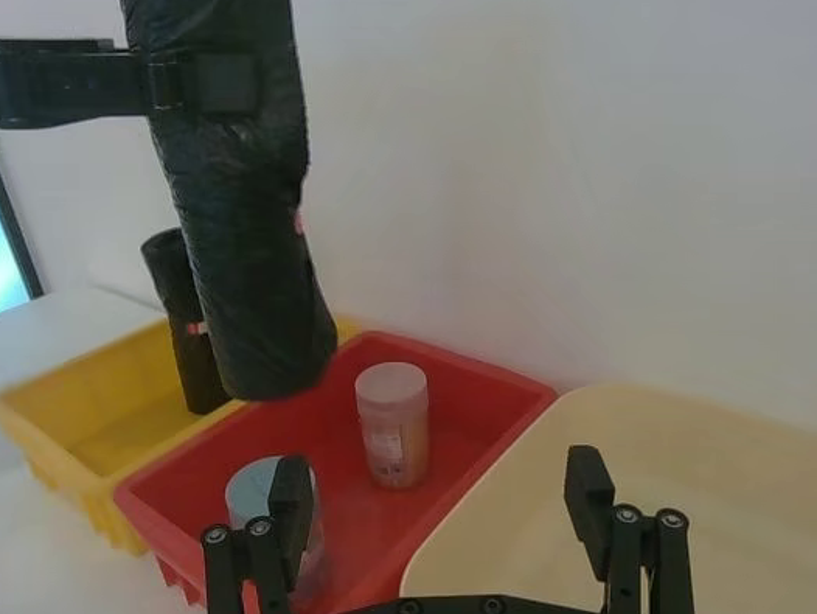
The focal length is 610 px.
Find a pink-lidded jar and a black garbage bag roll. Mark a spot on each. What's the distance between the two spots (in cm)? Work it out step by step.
Pink-lidded jar: at (392, 390), depth ≈ 41.5 cm
Black garbage bag roll: at (236, 170), depth ≈ 21.6 cm
Offset across the image ≈ 10.7 cm
Depth offset = 41.5 − 21.6 = 19.9 cm
Straight-line distance = √(offset across the image² + depth offset²) = √(10.7² + 19.9²) = 22.6 cm
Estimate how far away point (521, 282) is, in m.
0.44
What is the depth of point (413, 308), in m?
0.51
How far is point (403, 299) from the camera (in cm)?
51.6
